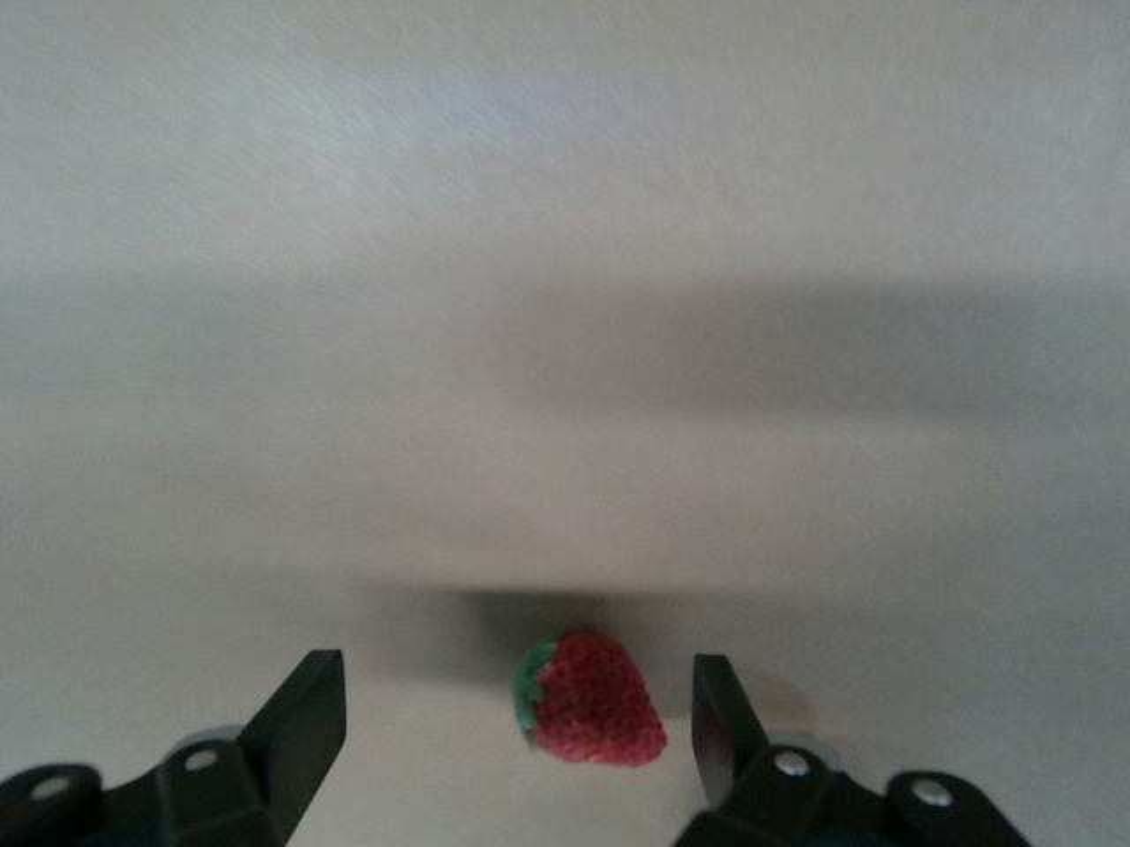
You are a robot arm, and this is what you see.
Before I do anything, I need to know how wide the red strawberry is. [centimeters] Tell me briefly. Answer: The real width of the red strawberry is roughly 3.1cm.
